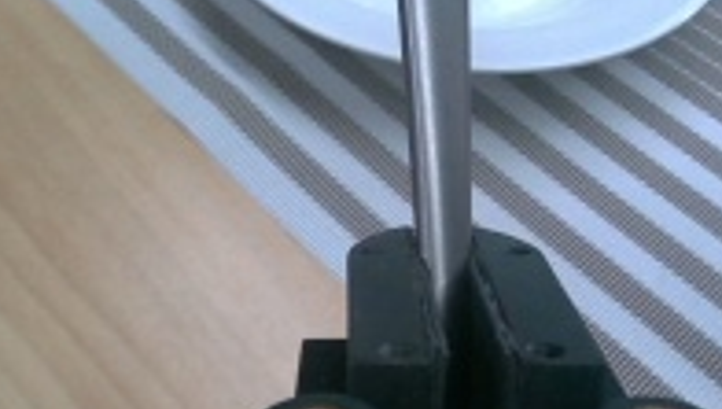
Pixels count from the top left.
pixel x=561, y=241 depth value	10 in
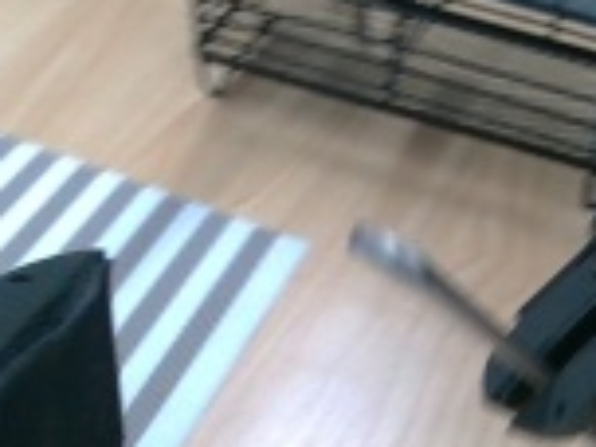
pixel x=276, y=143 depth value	16 in
